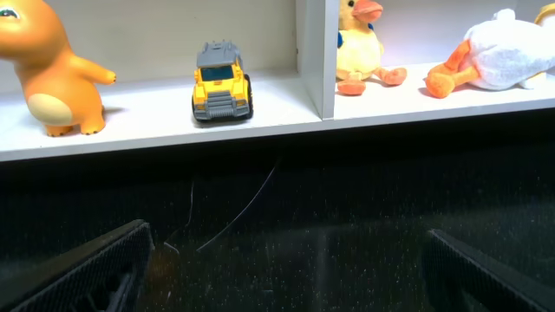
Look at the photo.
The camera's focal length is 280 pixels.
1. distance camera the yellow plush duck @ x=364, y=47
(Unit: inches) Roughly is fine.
Around 14 inches.
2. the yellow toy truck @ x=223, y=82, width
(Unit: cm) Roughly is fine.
Close to 6 centimeters.
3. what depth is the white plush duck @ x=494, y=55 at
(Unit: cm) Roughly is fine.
That's 30 centimeters.
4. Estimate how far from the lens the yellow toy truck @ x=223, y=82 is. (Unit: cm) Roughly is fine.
28 centimeters, roughly.
